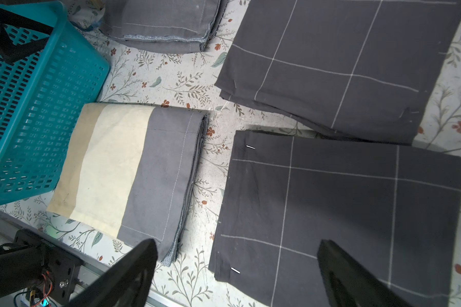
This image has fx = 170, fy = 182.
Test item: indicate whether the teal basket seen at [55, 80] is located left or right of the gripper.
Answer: left
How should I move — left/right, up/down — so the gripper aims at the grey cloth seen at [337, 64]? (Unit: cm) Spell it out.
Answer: right by twelve centimetres, up by eight centimetres
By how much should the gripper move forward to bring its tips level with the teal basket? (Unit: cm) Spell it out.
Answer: twenty-four centimetres
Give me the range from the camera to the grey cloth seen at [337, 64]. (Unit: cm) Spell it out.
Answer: twenty-one centimetres
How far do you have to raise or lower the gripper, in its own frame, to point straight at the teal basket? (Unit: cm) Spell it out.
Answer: up by six centimetres
